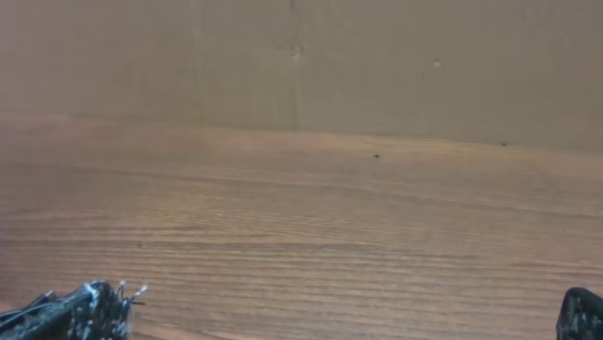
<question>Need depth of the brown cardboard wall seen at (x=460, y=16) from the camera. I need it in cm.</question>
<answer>About 52.9 cm</answer>
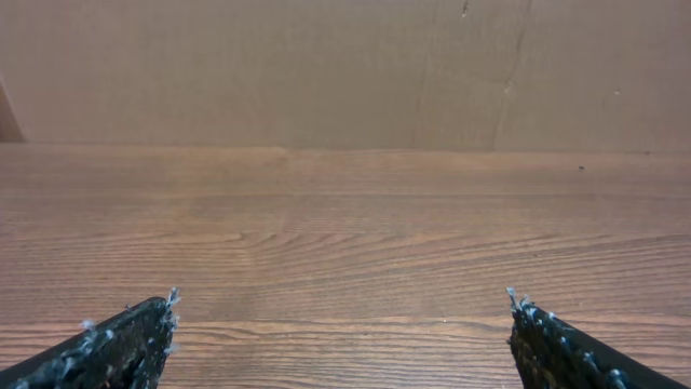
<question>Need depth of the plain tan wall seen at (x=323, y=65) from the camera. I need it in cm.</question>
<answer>About 55.2 cm</answer>
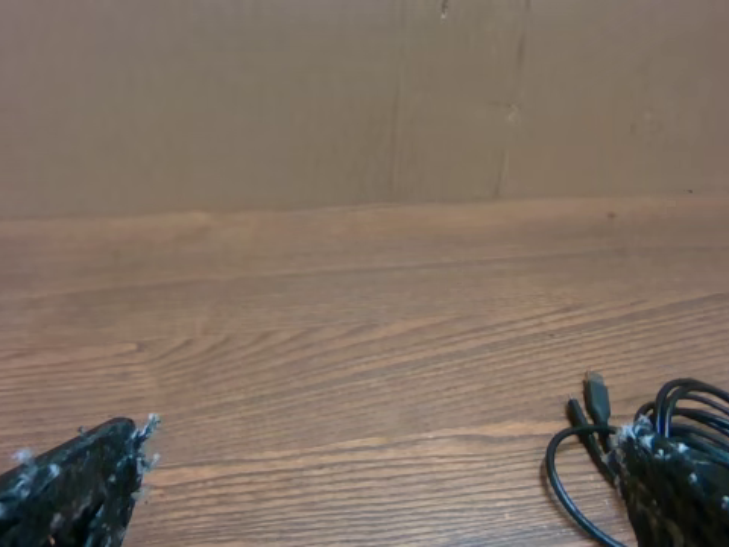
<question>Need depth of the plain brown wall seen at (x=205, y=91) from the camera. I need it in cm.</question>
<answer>About 53.6 cm</answer>
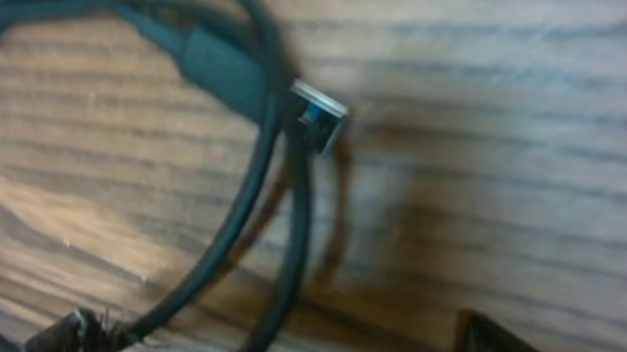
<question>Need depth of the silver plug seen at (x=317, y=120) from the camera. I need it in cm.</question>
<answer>About 10.6 cm</answer>
